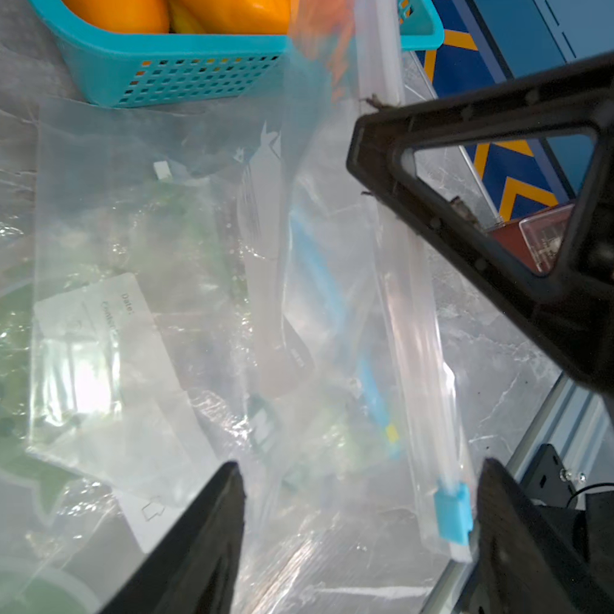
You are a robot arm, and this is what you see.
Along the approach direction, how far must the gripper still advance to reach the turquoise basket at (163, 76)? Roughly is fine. 23 cm.
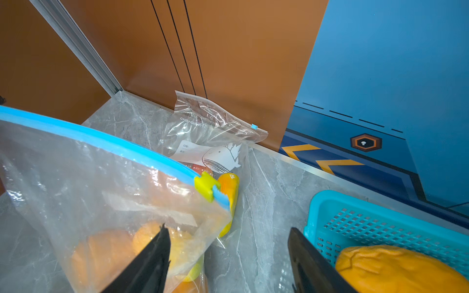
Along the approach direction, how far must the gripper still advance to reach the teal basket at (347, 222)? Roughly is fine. 13 cm.
